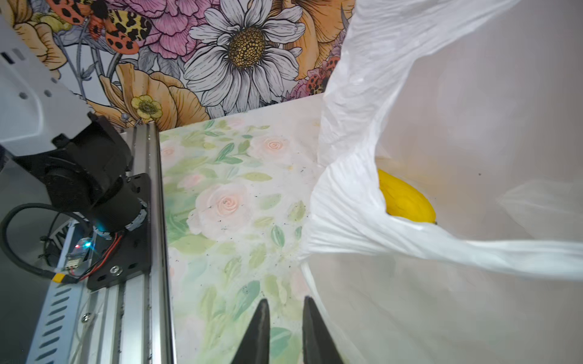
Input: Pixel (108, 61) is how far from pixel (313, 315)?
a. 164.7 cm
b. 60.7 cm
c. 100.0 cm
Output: b.
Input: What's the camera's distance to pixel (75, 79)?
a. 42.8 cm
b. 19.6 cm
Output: a.
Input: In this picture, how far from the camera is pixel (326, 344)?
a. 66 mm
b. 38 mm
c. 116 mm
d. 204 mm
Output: a.
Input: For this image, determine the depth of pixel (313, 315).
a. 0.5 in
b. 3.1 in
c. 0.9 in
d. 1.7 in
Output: b.
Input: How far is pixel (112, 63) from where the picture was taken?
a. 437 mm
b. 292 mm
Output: a.
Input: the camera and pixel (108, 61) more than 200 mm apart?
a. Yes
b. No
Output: a.
